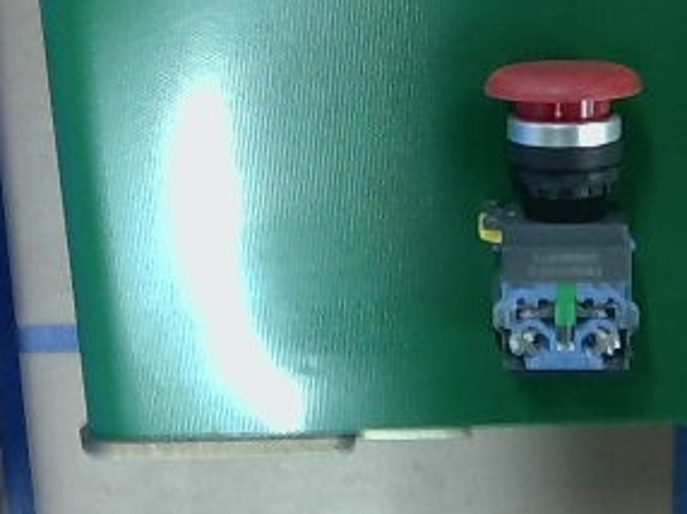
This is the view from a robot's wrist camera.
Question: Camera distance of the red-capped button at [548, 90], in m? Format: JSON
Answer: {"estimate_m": 0.283}

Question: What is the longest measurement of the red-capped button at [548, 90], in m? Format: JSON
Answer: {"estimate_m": 0.040}

